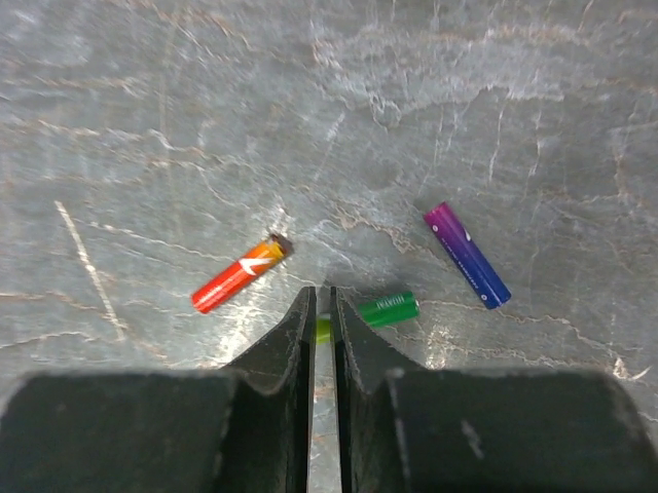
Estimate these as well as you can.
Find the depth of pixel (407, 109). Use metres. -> 0.157m
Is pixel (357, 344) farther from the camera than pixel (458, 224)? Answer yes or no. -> no
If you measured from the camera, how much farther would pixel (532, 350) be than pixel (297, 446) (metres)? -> 0.071m
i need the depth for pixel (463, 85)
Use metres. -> 0.153m
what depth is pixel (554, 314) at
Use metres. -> 0.151m
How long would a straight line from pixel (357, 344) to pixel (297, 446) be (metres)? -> 0.025m
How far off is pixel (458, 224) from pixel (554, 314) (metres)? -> 0.051m
